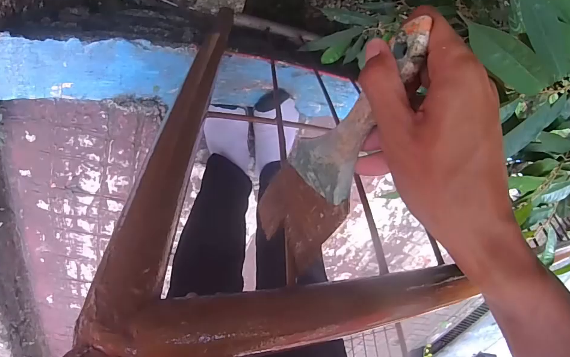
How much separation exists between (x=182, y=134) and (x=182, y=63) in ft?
1.283

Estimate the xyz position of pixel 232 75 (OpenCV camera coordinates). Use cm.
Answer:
(-10.6, -22.3, 77.4)

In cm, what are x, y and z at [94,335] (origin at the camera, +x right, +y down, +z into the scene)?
(-9.6, 8.0, 16.0)

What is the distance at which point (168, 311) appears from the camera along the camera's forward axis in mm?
188

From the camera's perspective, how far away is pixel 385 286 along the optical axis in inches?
9.60

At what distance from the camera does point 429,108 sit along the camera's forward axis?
7.08 inches

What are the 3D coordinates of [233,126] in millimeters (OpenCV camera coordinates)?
(-122, -126, 890)

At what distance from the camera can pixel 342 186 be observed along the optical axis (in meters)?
0.243

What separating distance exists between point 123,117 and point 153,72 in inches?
4.32

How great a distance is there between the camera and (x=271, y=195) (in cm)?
30.7

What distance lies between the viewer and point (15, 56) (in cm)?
50.1

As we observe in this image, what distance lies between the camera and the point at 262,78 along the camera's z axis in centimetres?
84.4

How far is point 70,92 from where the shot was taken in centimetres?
60.4

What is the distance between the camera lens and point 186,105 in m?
0.409
